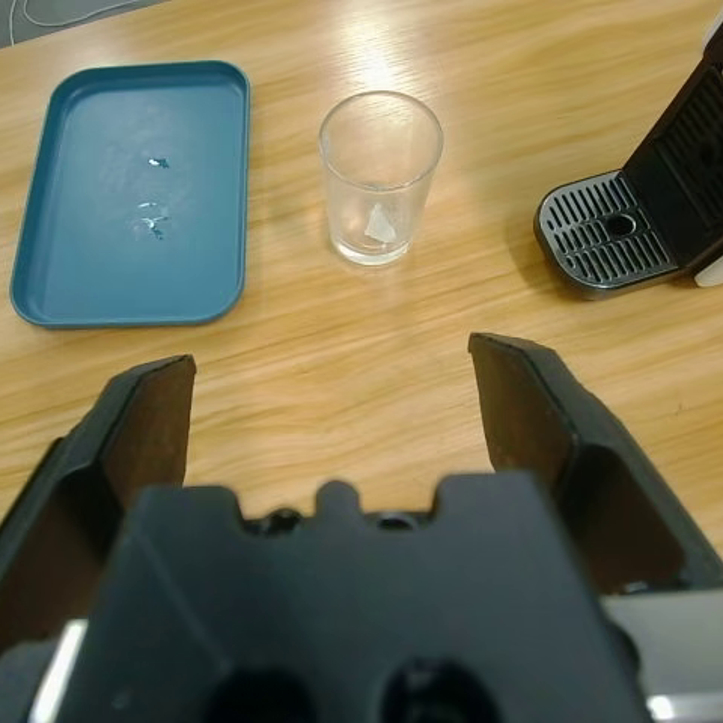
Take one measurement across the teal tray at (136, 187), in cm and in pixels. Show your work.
Actual size ≈ 17.2 cm
Edge pixels: (27, 195), (247, 195)
Apparent size = 247 - 27 = 220 px
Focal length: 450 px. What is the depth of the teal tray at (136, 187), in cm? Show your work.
Distance from the camera = focal length · actual size / apparent size = 450 · 17.2 / 220 = 35.2 cm
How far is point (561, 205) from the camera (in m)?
0.308
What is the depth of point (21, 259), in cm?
33.1
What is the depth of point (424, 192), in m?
0.269
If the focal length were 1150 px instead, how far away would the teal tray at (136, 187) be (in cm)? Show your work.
Distance from the camera = focal length · actual size / apparent size = 1150 · 17.2 / 220 = 89.9 cm
